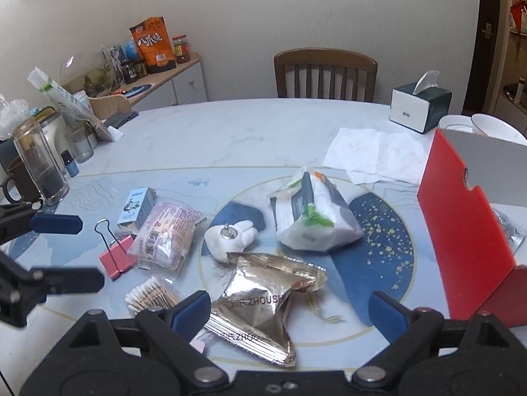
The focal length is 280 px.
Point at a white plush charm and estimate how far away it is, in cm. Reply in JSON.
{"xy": [230, 240], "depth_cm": 28.5}
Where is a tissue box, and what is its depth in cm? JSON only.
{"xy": [419, 106], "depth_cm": 46.1}
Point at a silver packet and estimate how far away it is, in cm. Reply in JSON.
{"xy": [510, 231], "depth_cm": 28.7}
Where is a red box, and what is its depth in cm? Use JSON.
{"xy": [467, 236], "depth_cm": 21.7}
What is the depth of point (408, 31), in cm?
90.3
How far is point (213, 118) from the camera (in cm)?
57.1
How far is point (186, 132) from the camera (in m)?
0.537
